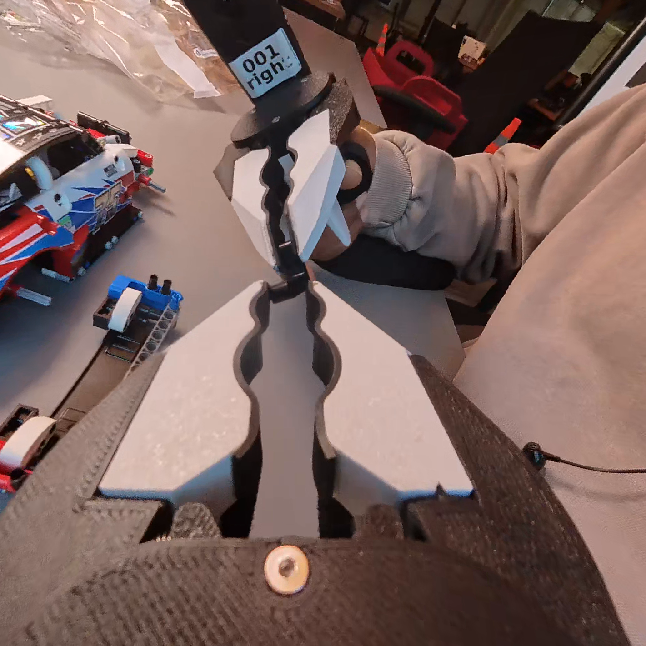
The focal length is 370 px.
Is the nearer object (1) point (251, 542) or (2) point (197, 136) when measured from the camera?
(1) point (251, 542)

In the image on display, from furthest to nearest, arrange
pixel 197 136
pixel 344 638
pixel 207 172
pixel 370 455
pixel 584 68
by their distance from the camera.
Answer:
pixel 584 68 > pixel 197 136 > pixel 207 172 > pixel 370 455 > pixel 344 638

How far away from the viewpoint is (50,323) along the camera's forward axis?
186mm

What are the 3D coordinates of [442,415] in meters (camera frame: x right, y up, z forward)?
(0.025, -0.020, 0.082)

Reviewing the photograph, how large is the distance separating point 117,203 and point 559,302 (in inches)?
12.20

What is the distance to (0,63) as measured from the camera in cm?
34.3

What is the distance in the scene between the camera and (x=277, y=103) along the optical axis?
0.765 feet

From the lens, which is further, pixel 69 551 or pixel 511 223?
pixel 511 223

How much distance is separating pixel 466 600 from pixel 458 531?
0.012m

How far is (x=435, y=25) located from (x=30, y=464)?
5.621 meters

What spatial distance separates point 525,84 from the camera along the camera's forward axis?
1037mm

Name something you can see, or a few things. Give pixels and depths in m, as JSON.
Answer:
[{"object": "small black lego assembly", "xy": [287, 262], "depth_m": 0.158}]

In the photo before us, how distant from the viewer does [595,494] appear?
7.77 inches

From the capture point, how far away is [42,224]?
0.174 meters

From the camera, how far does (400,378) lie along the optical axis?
0.090 m

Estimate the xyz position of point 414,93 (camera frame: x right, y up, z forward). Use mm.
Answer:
(238, 625, 1014)

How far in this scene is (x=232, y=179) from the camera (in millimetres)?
210

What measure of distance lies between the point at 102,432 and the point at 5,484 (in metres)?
0.089
